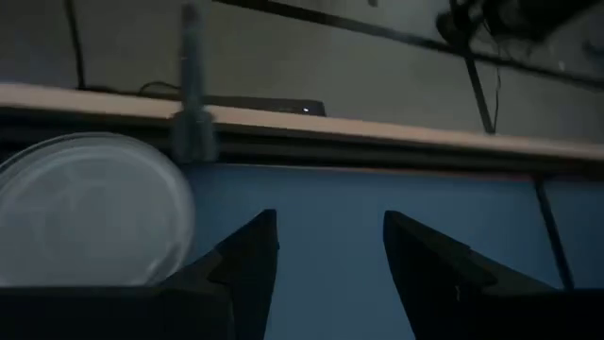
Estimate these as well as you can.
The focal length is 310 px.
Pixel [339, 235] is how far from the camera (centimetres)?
22.5 cm.
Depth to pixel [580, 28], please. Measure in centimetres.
232.7 cm, roughly.
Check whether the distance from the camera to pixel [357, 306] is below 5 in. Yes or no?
No
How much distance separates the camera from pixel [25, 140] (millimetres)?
Its depth is about 149 mm.
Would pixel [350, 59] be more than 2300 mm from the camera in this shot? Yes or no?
No
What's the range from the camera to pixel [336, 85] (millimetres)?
About 1355 mm.
